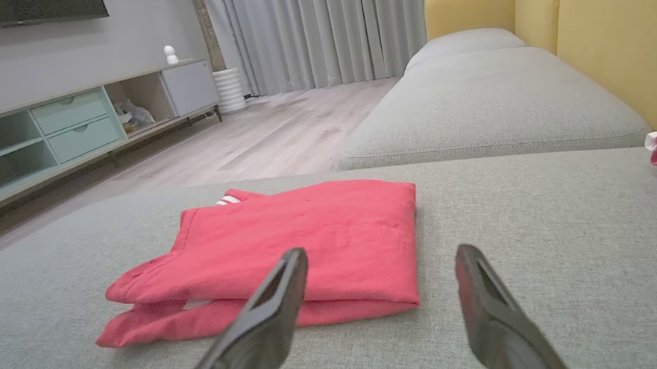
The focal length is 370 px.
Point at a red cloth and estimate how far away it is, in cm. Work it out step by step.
Location: (347, 218)
Endpoints: (123, 274), (415, 241)
Span in the image = √((415 − 123)² + (274 − 241)²) = 294 px
Actual span ≈ 21.5 cm
Distance = focal length × actual span ÷ span in the image = 370 × 21.5 ÷ 294 = 27.1 cm
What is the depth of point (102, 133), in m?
2.005
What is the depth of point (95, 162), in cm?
233.2
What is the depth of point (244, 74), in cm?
384.2
